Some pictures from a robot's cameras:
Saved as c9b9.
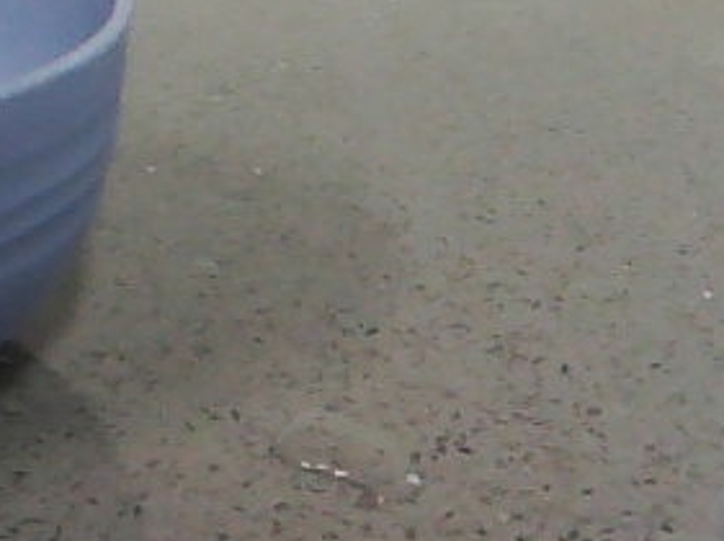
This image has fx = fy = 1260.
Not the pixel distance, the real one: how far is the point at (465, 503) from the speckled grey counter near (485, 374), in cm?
About 4.6 centimetres, straight-line.

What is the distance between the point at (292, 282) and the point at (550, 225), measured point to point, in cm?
Straight line: 7.5 centimetres.

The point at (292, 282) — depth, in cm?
Roughly 30.1 centimetres from the viewpoint.

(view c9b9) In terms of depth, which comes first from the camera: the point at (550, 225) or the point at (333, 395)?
That's the point at (333, 395).

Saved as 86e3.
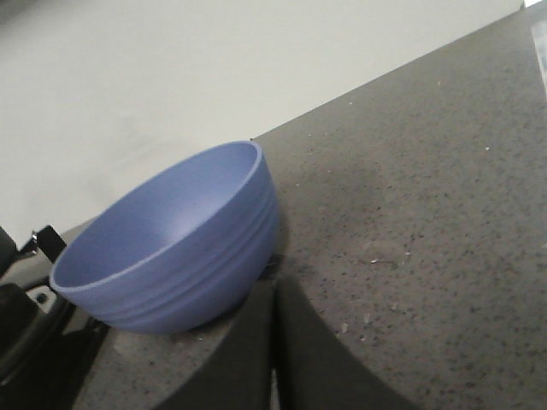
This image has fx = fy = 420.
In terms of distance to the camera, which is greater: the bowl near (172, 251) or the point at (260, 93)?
The point at (260, 93) is deeper.

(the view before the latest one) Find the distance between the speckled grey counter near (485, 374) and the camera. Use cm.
Its depth is about 26.7 centimetres.

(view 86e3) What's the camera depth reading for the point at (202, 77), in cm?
Depth: 54.7 centimetres.

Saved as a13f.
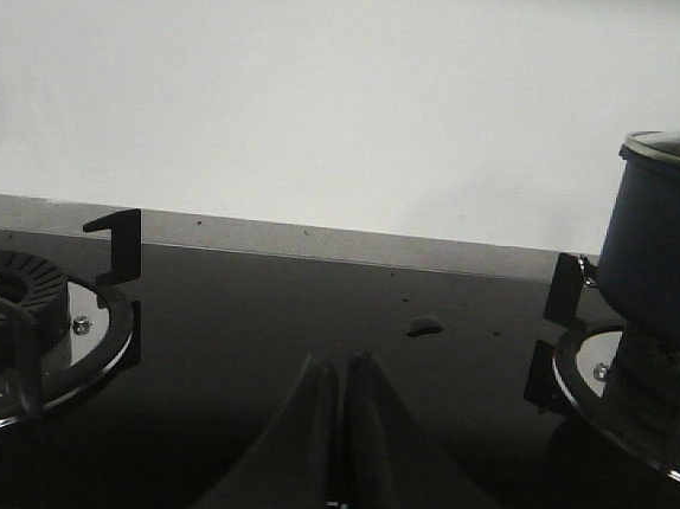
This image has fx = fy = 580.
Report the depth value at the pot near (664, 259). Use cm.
The depth is 28.3 centimetres.

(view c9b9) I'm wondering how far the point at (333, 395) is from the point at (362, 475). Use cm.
2.8 centimetres or so.

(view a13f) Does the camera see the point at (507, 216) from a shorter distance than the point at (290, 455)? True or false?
False.

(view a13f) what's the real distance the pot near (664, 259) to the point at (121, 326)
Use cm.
Around 30.1 centimetres, point to point.

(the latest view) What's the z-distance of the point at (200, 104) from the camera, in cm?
Depth: 53.5 centimetres.

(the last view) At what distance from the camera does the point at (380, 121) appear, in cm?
Roughly 54.5 centimetres from the viewpoint.

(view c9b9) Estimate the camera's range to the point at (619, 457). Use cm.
Close to 24.2 centimetres.

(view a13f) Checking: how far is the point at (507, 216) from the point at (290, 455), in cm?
Straight line: 53.8 centimetres.

